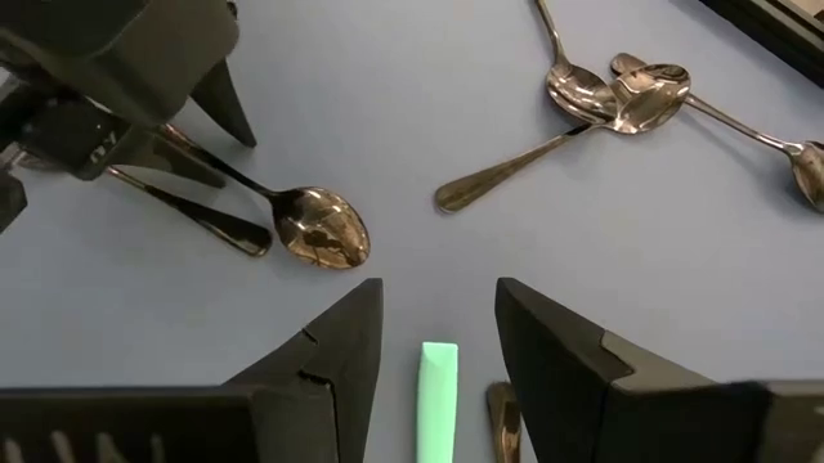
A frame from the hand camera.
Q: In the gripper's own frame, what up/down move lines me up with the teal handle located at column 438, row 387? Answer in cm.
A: Shift 9 cm down.
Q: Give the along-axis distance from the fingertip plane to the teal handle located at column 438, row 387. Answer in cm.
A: I'd say 7 cm.
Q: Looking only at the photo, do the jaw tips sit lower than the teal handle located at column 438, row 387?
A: No.
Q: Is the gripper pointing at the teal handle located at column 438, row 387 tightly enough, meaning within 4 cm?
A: no
